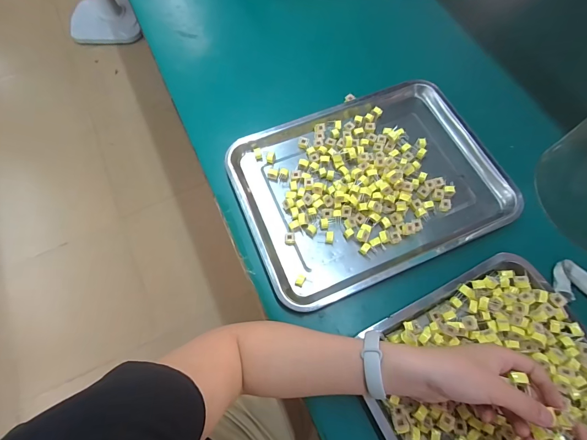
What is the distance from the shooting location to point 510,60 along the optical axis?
99.7 cm

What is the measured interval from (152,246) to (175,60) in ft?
2.457

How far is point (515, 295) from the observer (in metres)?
0.409

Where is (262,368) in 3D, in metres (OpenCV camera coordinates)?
(-0.035, 0.168, 0.356)

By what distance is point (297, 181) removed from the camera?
0.489m

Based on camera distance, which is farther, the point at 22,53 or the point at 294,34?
the point at 22,53

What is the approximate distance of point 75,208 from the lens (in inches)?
48.97

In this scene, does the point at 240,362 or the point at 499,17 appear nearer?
the point at 240,362

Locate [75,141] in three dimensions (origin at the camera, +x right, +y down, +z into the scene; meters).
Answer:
(-0.961, -0.346, 1.388)

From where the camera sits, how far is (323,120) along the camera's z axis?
1.801 feet

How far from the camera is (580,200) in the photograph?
0.440m

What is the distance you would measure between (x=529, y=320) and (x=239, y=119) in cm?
52.9

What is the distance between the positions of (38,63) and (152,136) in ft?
2.417

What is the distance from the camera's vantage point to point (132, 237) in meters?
1.219

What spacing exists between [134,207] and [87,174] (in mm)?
256

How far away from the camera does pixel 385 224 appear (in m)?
0.466

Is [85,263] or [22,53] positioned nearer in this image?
[85,263]

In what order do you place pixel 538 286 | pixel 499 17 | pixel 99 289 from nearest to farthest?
pixel 538 286 < pixel 499 17 < pixel 99 289

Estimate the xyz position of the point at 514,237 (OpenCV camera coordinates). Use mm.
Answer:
(331, 26, 472)

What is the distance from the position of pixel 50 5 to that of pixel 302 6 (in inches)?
70.20

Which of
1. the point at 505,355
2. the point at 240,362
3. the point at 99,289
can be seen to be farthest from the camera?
the point at 99,289

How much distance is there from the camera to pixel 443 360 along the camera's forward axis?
0.298 m

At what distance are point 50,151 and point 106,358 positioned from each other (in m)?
0.921
